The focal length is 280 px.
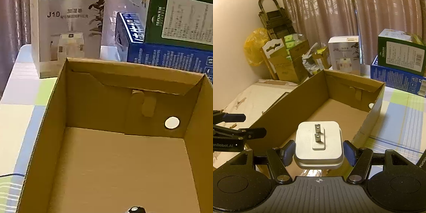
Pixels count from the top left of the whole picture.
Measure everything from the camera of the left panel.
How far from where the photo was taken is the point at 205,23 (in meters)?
0.542

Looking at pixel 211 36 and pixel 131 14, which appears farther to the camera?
pixel 131 14

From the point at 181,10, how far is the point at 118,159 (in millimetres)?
326

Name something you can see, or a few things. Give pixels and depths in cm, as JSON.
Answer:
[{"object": "cardboard box", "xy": [37, 153], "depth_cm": 24.6}]

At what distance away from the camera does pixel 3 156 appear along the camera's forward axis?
1.287ft

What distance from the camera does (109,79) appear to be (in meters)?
0.406

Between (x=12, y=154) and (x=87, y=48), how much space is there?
28.1 centimetres

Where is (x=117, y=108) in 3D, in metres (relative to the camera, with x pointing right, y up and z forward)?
(0.016, -0.002, 0.433)

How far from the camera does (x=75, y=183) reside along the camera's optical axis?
36.5 cm

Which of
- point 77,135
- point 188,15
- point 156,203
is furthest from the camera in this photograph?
point 188,15

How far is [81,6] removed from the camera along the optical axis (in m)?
0.514

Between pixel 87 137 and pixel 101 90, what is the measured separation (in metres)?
0.082

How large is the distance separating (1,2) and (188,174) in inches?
55.39

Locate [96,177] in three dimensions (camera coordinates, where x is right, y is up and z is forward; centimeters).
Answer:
(-1.3, -9.8, 37.8)

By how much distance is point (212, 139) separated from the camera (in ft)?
1.145

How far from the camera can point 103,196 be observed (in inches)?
13.84

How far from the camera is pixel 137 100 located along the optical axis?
0.422 metres

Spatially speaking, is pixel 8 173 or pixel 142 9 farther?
pixel 142 9
